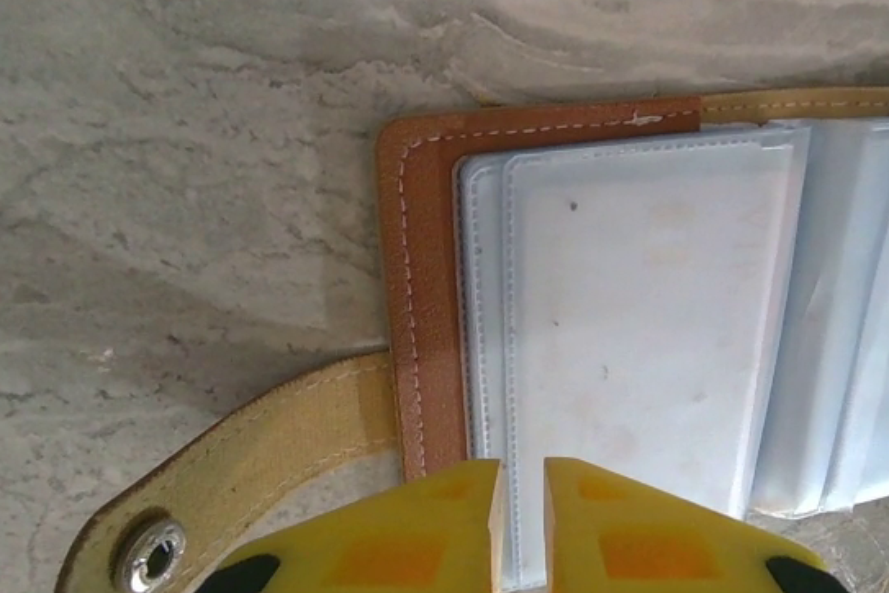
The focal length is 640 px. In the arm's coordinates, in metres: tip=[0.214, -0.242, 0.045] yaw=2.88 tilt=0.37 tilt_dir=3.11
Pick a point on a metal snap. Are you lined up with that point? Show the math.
Metal snap: at (154, 554)
Spot straight below the gripper: (470, 397)
Offset right in the picture ≈ -0.051 m
Offset up in the picture ≈ -0.004 m
Picture right, in the arm's axes = (cos(yaw), sin(yaw)) = (cos(2.88), sin(2.88)) = (-0.966, 0.259)
Picture up, in the arm's axes = (-sin(yaw), cos(yaw)) = (-0.259, -0.966)
Move = offset right × picture right + offset up × picture up = -0.051 × (-0.966, 0.259) + (-0.004) × (-0.259, -0.966) = (0.050, -0.009) m
Goal = tip + move = (0.214, -0.242) + (0.050, -0.009) = (0.264, -0.251) m
Distance to move = √(0.050² + (-0.009)²) = 0.051 m
Lined up (within 0.02 m)? 0.051 ≥ 0.02, so no
